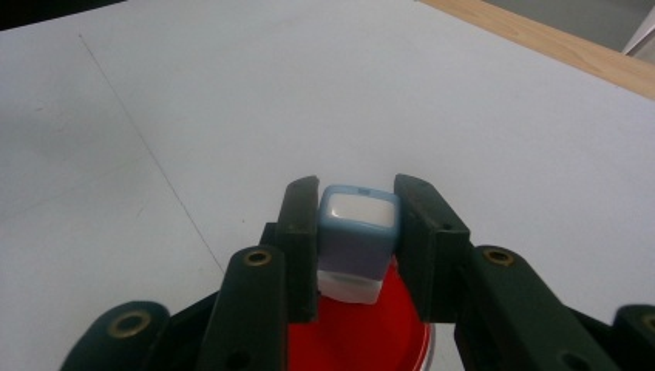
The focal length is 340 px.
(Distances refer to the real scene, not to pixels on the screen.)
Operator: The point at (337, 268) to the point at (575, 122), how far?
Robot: Approx. 0.219m.
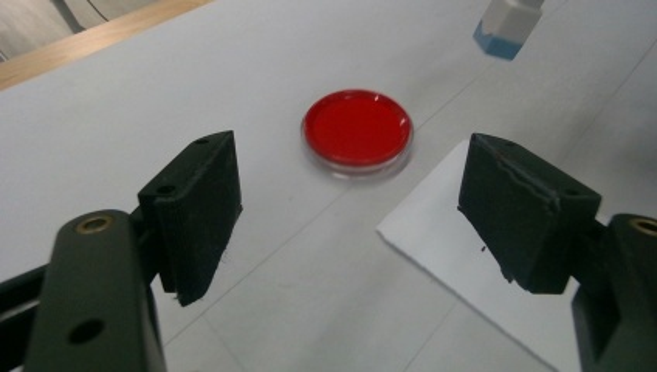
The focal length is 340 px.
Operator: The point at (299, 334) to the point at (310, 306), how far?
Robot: Approx. 0.015m.
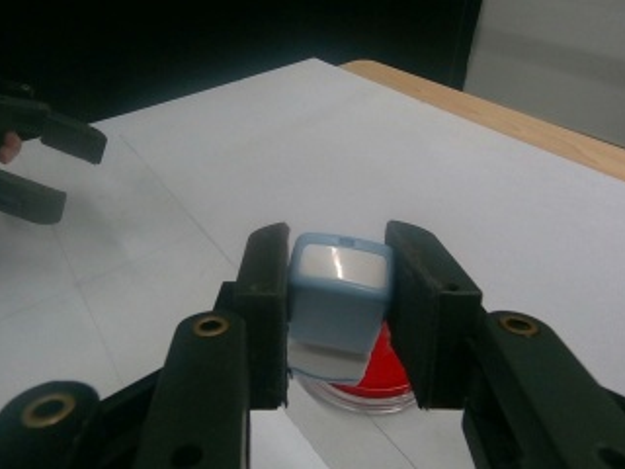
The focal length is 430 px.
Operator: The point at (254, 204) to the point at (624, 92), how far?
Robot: Approx. 1.561m.
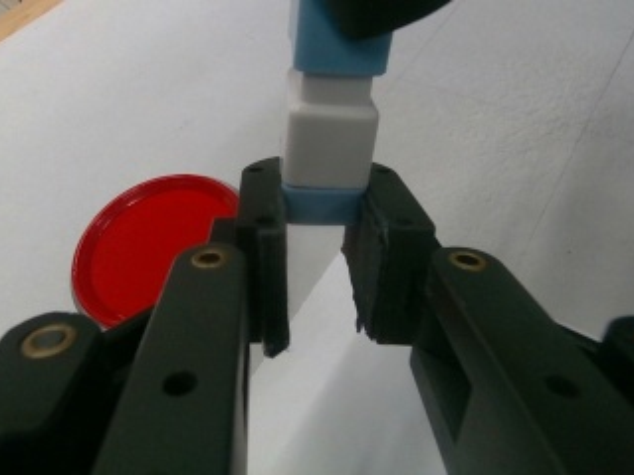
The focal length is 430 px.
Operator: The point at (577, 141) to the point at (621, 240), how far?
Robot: Approx. 0.054m.
